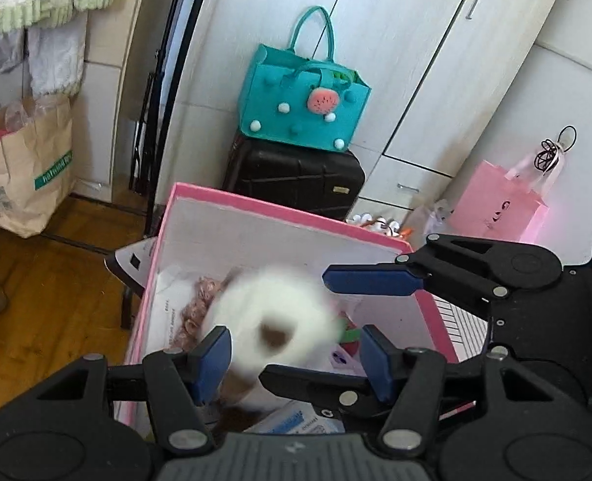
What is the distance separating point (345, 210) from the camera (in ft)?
3.406

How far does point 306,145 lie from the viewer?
3.029 feet

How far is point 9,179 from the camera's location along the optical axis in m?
0.703

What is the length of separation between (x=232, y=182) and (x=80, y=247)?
558 millimetres

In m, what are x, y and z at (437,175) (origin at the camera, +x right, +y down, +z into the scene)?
(0.534, -0.247, 1.295)

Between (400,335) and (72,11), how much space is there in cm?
97.6

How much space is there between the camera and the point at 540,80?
95.8cm

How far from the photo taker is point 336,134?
36.09 inches

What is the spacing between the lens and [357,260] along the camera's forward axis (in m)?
0.316

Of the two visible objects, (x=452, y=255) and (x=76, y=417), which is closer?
(x=76, y=417)

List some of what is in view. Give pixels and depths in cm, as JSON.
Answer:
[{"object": "pink box", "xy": [290, 221], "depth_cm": 28.5}]

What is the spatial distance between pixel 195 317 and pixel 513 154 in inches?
46.49

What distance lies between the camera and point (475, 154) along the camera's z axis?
1222mm

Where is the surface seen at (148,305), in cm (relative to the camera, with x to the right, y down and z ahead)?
(-8.0, 3.5, 18.5)

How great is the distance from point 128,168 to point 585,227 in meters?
1.515

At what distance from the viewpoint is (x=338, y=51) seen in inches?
36.42

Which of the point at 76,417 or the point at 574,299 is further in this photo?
the point at 574,299

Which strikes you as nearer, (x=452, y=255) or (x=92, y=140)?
(x=452, y=255)
